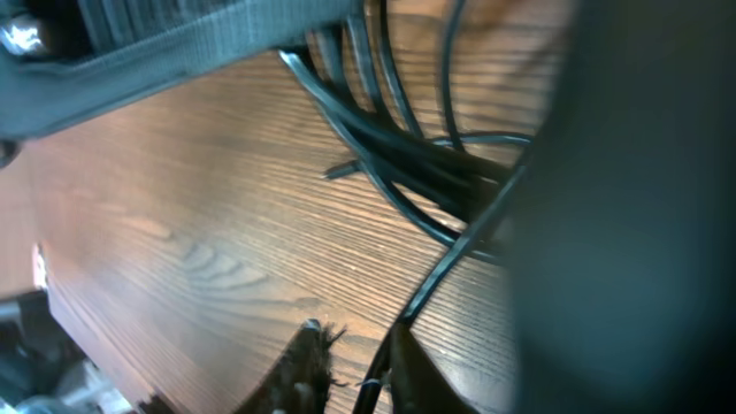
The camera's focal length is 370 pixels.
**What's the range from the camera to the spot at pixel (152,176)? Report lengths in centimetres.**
Close to 34.5 centimetres.

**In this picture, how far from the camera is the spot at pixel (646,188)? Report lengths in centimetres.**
About 12.3 centimetres.

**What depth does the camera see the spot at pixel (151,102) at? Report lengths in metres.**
Roughly 0.327 metres.

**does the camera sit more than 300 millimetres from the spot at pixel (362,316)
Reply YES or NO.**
NO

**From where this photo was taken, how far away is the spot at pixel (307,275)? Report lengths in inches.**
Around 9.1 inches.

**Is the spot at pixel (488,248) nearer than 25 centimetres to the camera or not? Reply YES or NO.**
YES

